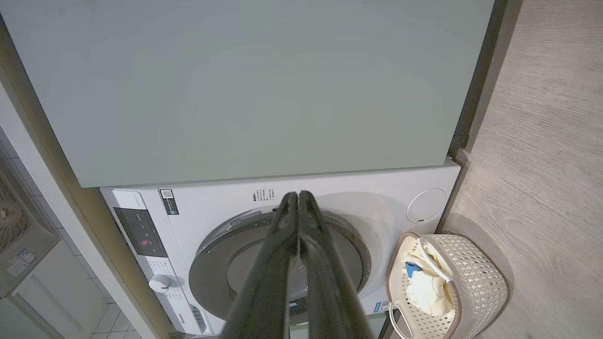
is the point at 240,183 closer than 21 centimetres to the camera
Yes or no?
no

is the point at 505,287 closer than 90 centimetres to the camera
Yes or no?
yes

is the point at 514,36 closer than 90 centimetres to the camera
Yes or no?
yes

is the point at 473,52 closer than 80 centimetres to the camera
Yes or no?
yes

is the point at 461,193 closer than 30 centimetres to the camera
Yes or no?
no

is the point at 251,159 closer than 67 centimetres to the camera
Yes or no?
yes

